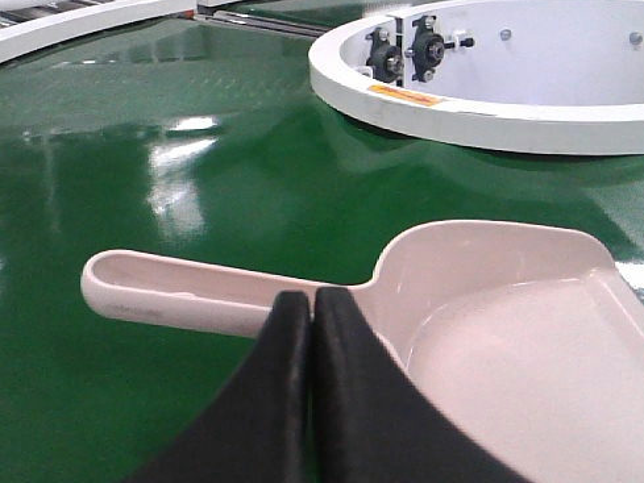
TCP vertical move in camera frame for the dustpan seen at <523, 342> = Down.
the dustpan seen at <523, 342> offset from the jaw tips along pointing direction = 18.6 centimeters.
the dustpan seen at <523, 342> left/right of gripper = Right.
